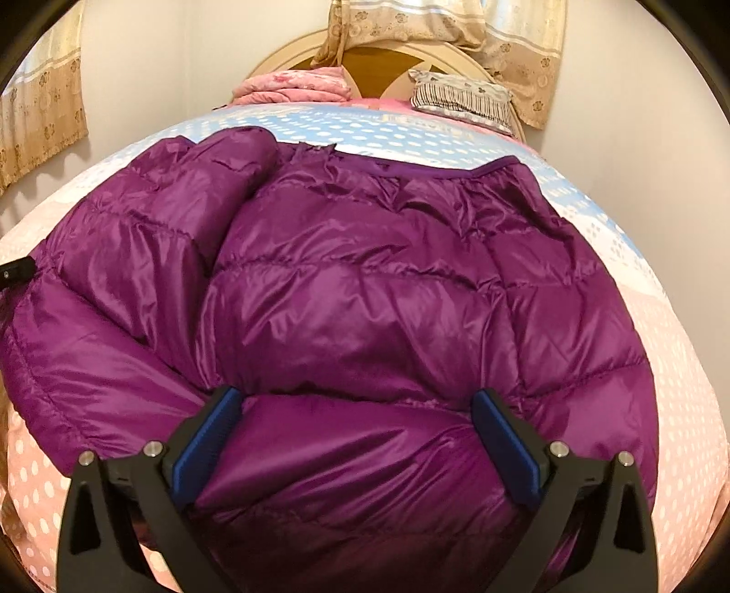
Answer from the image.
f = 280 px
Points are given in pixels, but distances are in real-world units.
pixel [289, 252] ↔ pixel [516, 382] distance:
4 in.
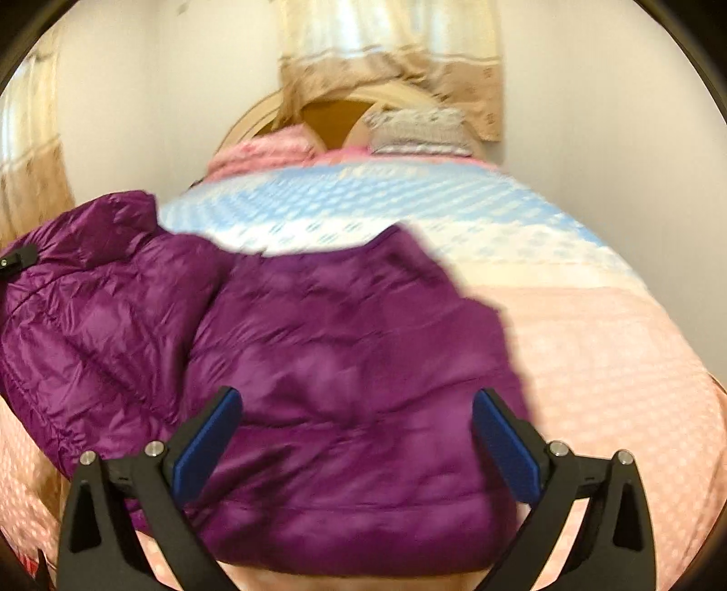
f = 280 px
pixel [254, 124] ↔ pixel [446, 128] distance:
48 in.
